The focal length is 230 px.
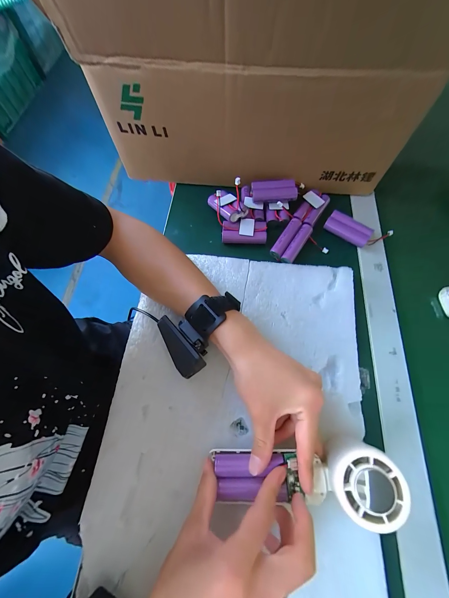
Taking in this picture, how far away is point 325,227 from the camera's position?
1.144ft

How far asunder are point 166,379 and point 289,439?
146mm

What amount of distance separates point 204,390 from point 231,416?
42 millimetres

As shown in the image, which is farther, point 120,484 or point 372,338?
point 372,338

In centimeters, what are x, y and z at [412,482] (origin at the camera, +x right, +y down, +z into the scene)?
(19.6, 19.2, 23.7)

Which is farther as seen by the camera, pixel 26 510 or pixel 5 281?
pixel 26 510

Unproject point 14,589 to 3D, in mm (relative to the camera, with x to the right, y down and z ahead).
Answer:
(-712, 987, 768)

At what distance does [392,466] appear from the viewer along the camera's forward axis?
188 mm

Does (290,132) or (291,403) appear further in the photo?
(290,132)

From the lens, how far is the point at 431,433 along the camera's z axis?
2.048 feet

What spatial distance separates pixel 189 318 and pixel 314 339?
0.159 metres

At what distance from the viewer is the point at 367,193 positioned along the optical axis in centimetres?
37.5

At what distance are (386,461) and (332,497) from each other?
0.074 m

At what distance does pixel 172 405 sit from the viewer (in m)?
0.253

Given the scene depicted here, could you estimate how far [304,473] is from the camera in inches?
7.59

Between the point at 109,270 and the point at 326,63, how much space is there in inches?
47.15

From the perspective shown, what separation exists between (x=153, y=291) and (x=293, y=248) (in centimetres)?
20.1

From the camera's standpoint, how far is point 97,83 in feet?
0.866

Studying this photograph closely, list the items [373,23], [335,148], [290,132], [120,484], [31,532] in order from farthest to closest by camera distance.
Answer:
[335,148]
[290,132]
[31,532]
[120,484]
[373,23]

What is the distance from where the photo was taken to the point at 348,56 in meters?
0.212

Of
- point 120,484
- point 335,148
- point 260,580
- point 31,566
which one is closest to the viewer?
point 260,580

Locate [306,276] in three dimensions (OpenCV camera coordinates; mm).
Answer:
(114, -31, 312)

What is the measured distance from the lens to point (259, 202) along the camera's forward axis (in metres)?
0.346
